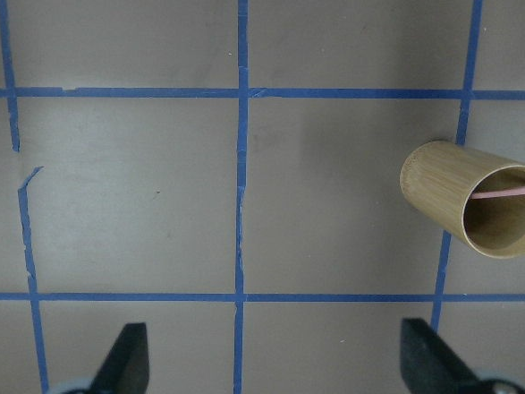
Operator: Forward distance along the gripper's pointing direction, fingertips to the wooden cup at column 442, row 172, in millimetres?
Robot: 221 millimetres
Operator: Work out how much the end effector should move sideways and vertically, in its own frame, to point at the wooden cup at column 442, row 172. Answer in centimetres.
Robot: right: 17 centimetres, up: 4 centimetres
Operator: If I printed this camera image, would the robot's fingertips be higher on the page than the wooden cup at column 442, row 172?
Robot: no
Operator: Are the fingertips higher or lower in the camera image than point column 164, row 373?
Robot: higher
